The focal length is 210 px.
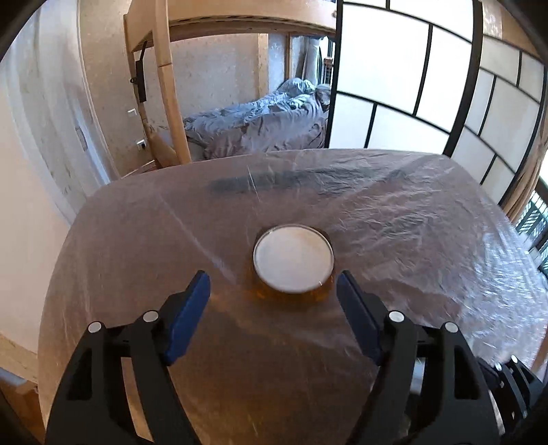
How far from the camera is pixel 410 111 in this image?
0.750 m

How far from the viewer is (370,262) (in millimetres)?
159

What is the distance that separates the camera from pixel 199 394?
95mm

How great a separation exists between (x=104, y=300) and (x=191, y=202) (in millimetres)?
134

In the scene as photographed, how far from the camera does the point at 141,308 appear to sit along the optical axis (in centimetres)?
13.2

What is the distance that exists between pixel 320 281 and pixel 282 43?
300.3 cm

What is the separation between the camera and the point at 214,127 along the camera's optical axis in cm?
163.3

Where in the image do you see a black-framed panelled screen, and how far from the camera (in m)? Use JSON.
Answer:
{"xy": [411, 68], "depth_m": 0.598}

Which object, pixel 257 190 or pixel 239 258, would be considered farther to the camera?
pixel 257 190

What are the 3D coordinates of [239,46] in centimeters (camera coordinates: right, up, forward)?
(-38.3, 211.4, 181.5)

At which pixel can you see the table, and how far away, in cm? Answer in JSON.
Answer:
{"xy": [411, 240], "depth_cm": 17.2}

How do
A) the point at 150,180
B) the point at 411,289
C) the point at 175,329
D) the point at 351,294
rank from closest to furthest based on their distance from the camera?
the point at 175,329
the point at 351,294
the point at 411,289
the point at 150,180

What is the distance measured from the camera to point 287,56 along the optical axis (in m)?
2.132

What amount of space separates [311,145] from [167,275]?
1.358 m

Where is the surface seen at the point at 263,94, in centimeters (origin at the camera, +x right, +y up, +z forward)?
(-10.6, 172.6, 242.6)

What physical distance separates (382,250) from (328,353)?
0.100 m

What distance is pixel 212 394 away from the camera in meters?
0.095

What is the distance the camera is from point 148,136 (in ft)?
5.450

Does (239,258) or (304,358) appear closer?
(304,358)
